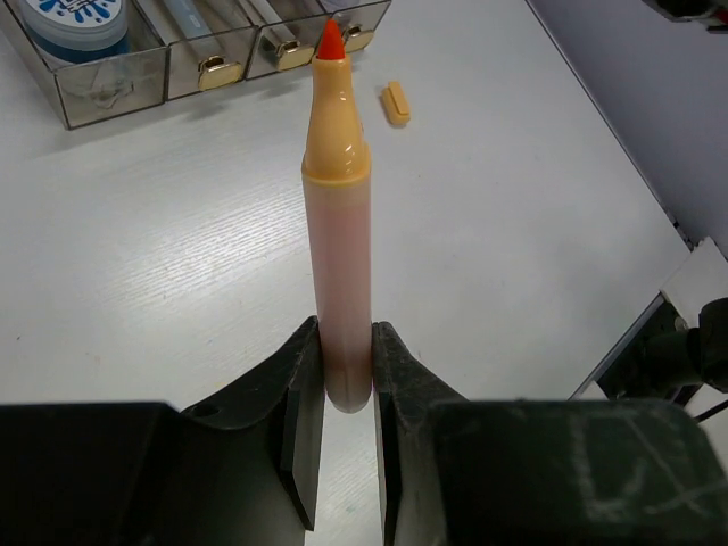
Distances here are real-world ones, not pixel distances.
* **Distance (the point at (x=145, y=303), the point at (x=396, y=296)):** 20.8 cm
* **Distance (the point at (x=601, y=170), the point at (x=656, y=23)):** 22.4 cm
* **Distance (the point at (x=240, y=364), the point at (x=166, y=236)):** 11.2 cm
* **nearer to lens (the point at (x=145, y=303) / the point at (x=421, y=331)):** The point at (x=145, y=303)
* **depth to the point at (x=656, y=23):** 62.5 cm
